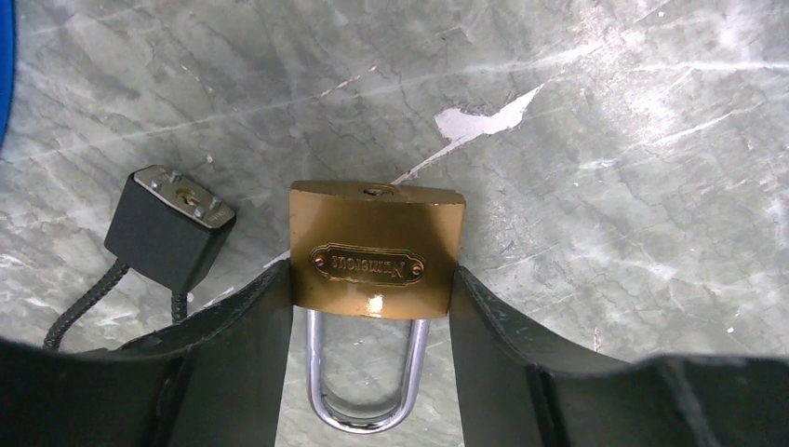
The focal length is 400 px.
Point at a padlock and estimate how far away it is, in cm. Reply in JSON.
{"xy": [373, 232], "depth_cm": 12.4}
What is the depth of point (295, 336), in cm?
8.2
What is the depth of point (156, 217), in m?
0.127
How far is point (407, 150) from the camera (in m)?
0.134
